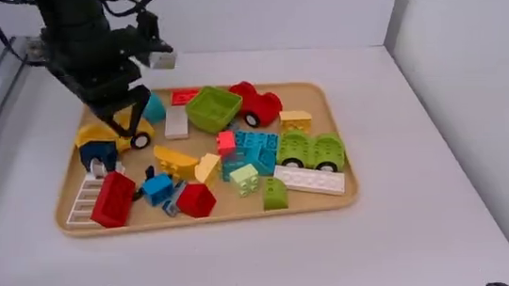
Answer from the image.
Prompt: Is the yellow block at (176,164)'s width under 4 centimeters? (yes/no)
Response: Yes

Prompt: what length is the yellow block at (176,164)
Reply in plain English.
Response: From one end to the other, the yellow block at (176,164) is roughly 5 centimeters.

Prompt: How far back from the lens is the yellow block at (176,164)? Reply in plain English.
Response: Along the camera's viewing axis, the yellow block at (176,164) is 47 centimeters out.

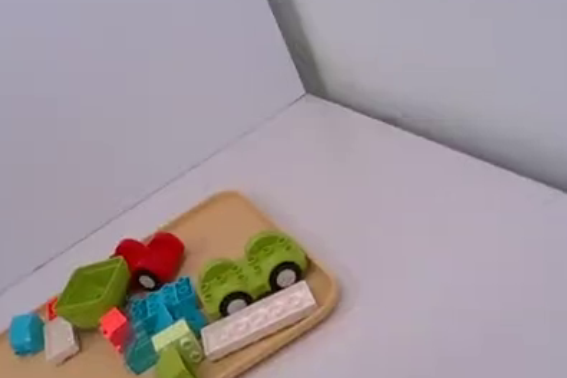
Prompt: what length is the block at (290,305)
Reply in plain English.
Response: From one end to the other, the block at (290,305) is roughly 10 centimeters.

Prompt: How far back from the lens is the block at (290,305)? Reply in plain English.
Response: Along the camera's viewing axis, the block at (290,305) is 45 centimeters out.

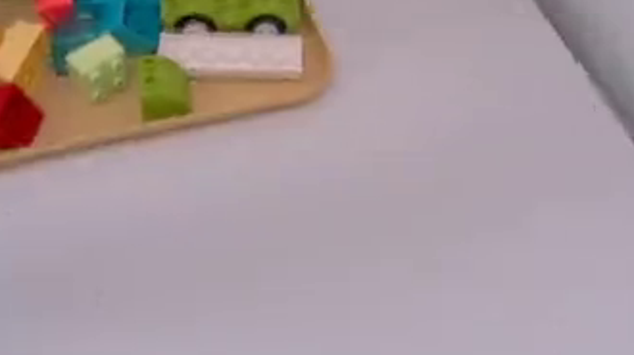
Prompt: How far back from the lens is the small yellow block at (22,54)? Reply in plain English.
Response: Along the camera's viewing axis, the small yellow block at (22,54) is 47 centimeters out.

